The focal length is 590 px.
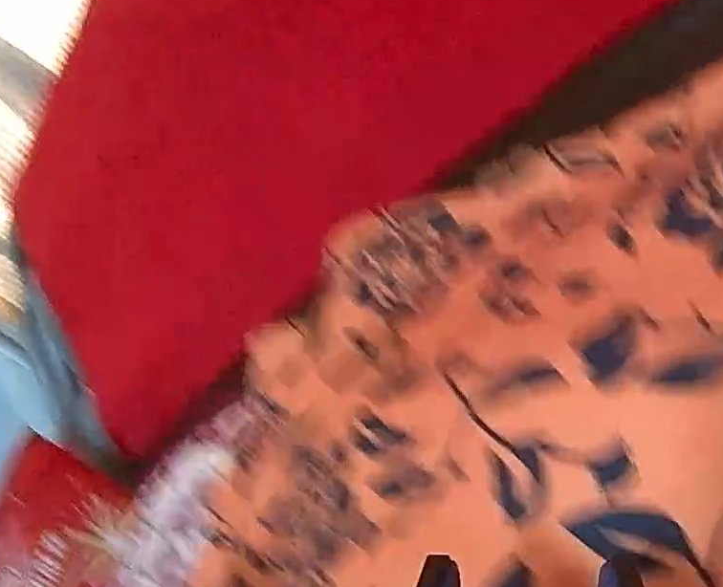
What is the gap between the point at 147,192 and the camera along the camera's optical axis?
68.1cm

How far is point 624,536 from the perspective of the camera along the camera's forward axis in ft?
0.403

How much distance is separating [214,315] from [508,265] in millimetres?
471

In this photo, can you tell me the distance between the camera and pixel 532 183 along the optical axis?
285mm

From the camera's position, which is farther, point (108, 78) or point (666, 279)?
point (108, 78)

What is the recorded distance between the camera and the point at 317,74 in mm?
492

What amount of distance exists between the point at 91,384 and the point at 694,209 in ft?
3.001

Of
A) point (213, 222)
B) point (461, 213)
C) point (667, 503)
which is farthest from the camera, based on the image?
point (213, 222)

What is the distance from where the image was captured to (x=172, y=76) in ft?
1.999

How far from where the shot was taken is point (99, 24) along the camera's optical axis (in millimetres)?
676

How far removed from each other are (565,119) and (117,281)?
623 millimetres

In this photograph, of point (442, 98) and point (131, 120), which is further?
point (131, 120)

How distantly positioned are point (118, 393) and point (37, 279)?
294 mm

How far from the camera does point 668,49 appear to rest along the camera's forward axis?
0.318 meters

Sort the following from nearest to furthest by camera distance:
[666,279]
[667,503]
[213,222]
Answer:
[667,503], [666,279], [213,222]

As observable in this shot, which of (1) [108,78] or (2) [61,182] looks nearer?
(1) [108,78]

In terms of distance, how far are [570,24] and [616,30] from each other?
0.032 meters

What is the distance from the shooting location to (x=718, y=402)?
4.83 inches

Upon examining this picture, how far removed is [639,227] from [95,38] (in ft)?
2.491

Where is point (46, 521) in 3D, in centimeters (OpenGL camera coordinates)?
(-45.5, -27.4, -68.4)

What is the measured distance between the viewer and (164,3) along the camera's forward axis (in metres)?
0.591

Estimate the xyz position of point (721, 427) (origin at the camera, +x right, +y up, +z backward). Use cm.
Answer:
(8.5, -3.0, -11.8)

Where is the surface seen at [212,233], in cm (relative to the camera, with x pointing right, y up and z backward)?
(-16.3, 6.8, -62.5)
